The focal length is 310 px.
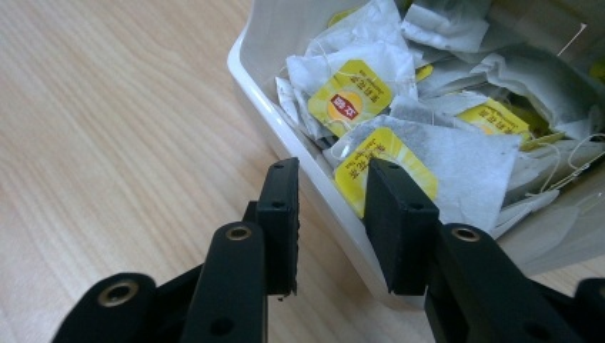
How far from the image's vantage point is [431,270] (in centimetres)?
7.4

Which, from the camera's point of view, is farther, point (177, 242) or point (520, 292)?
point (177, 242)

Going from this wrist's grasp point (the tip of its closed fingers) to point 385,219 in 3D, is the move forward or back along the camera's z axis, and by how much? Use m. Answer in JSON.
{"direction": "back", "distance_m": 0.029}

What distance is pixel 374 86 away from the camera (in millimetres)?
163

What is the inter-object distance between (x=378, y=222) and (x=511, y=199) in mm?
115

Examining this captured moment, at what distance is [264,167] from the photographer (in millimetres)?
177

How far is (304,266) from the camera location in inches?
5.90

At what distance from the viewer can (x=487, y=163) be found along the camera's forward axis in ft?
0.47

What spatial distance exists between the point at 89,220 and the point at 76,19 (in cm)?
16.5

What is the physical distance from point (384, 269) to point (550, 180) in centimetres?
13.6

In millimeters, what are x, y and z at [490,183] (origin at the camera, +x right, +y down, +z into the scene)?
(80, 5, 132)

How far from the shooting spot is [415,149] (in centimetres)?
13.5

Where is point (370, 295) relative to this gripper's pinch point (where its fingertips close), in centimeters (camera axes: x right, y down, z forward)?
(2.3, 5.2, 3.4)

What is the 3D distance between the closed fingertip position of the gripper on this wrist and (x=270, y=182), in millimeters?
32

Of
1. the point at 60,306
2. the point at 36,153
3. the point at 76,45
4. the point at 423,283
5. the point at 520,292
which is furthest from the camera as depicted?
the point at 76,45

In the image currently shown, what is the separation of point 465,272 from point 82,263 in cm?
15.4

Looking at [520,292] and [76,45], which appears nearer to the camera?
[520,292]

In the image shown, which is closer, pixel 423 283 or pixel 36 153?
pixel 423 283

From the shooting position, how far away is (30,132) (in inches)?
6.69

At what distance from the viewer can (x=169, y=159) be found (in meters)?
0.17

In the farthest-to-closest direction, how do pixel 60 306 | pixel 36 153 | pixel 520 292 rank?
pixel 36 153
pixel 60 306
pixel 520 292

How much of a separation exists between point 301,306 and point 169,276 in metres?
0.06

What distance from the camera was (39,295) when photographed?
130 millimetres

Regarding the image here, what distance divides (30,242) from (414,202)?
0.17m

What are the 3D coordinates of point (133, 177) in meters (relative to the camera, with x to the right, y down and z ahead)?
(-0.089, 0.004, 0.163)

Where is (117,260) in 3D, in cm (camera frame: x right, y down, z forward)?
(-8.4, 4.1, 14.1)

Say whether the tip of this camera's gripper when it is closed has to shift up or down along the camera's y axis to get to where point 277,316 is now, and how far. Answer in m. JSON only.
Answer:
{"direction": "down", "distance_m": 0.057}
